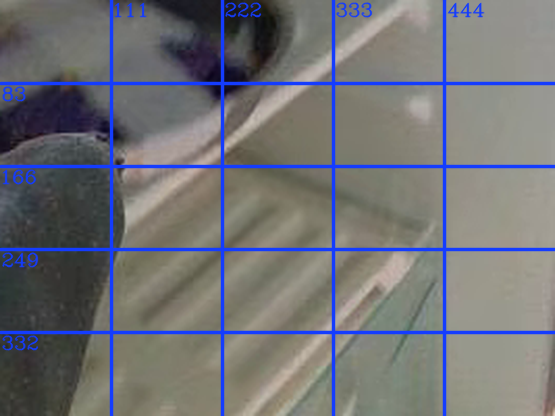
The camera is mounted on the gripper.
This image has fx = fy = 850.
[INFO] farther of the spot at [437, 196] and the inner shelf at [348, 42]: The spot at [437, 196]
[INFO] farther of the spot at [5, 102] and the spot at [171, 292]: The spot at [171, 292]
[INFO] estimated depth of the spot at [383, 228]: 21.9 inches
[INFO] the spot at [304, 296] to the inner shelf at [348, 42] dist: 7.0 inches
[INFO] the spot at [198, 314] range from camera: 20.4 inches
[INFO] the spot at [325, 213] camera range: 22.6 inches
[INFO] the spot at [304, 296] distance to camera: 20.6 inches
